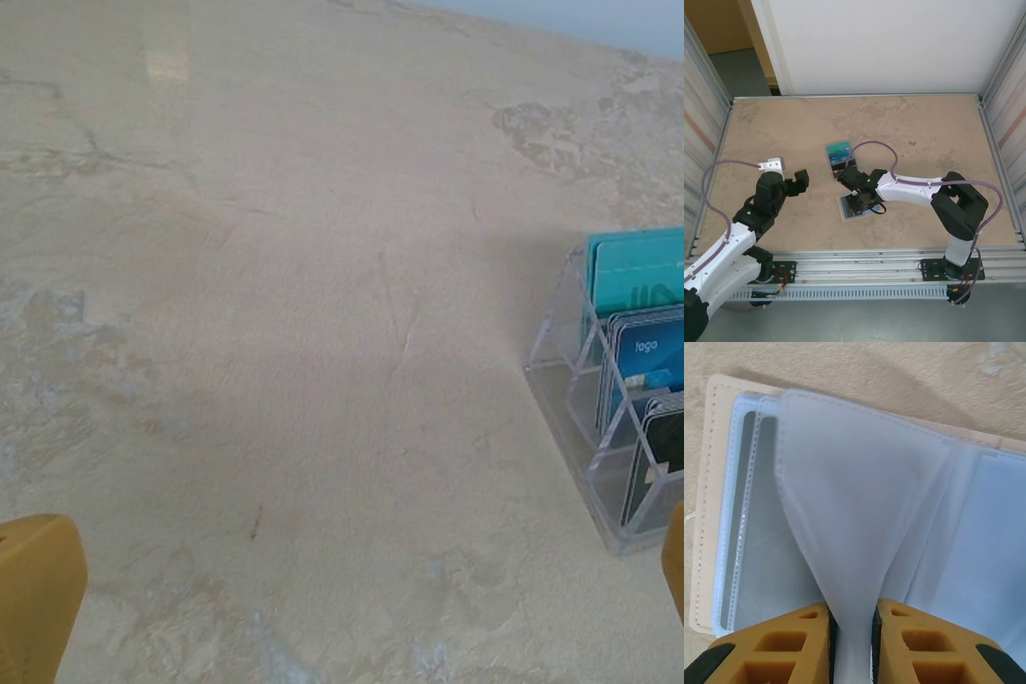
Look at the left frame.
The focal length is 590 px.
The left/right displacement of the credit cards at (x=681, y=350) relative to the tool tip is 5.5 inches to the right.
